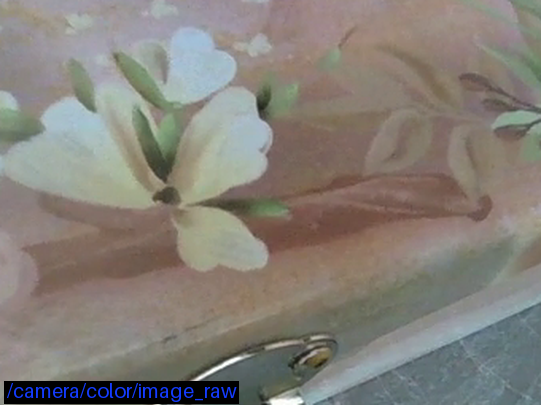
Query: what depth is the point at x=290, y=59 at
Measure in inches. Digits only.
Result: 3.1
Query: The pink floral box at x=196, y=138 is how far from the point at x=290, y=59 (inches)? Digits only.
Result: 0.7
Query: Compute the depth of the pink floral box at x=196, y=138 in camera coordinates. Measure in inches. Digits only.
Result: 2.7
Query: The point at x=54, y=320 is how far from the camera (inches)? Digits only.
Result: 2.2
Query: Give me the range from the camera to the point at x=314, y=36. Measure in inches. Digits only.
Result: 3.2
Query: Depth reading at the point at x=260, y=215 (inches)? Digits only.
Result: 2.6
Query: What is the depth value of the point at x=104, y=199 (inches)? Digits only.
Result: 2.5
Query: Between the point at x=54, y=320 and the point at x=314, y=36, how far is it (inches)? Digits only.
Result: 1.9
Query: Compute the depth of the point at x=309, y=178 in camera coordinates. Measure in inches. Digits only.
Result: 2.8
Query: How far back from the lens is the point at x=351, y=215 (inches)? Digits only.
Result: 2.8
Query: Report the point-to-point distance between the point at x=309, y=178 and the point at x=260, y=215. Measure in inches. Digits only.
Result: 0.3
